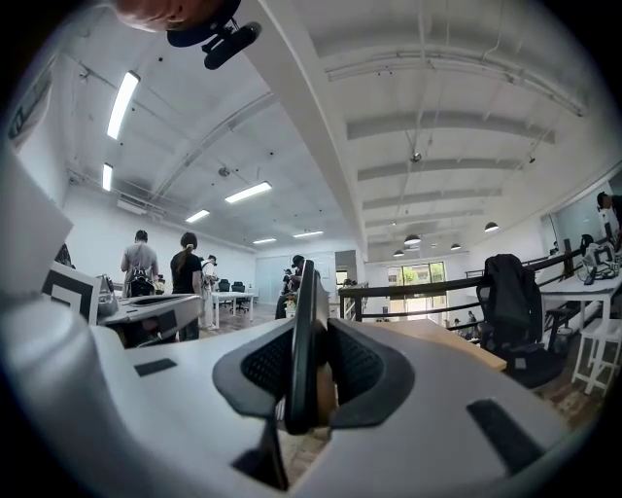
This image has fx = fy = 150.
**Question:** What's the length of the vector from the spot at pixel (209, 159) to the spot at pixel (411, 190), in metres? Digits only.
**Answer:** 5.743

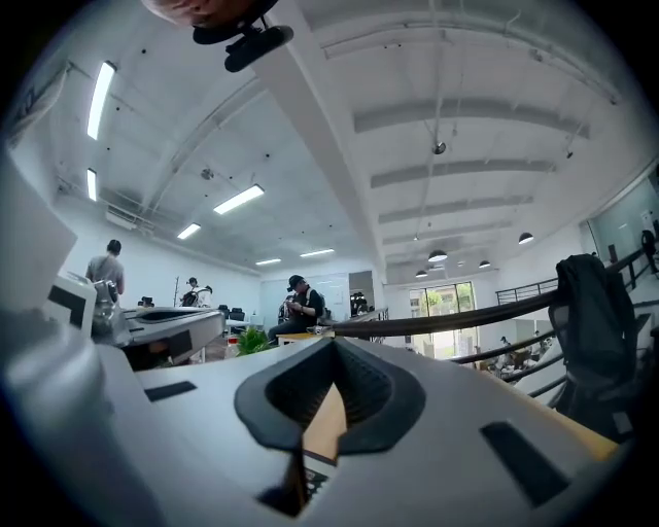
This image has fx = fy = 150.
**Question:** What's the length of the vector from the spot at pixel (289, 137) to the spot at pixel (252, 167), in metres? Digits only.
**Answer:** 1.030

